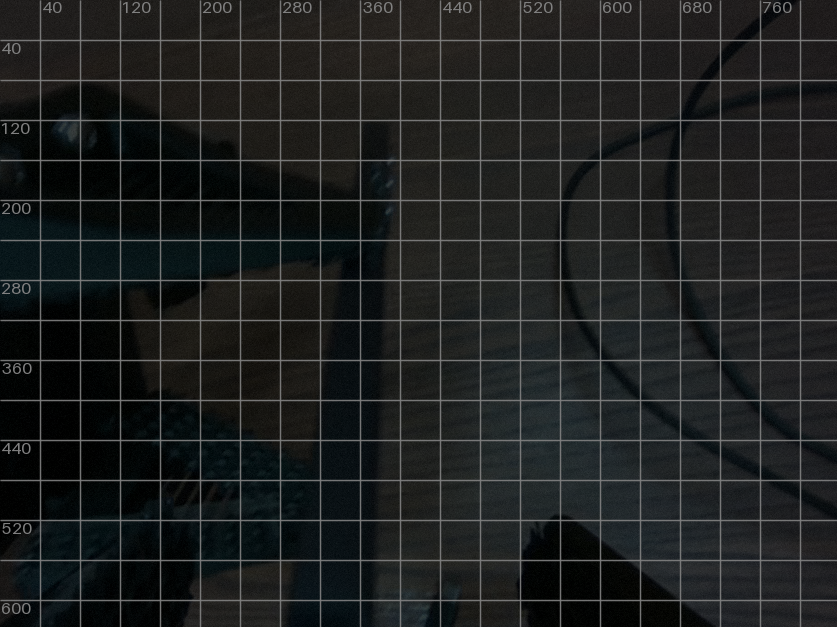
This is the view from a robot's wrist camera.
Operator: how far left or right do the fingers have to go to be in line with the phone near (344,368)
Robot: Left by 0.4 cm
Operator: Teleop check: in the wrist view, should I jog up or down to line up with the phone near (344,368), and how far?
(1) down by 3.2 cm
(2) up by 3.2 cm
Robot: (2) up by 3.2 cm
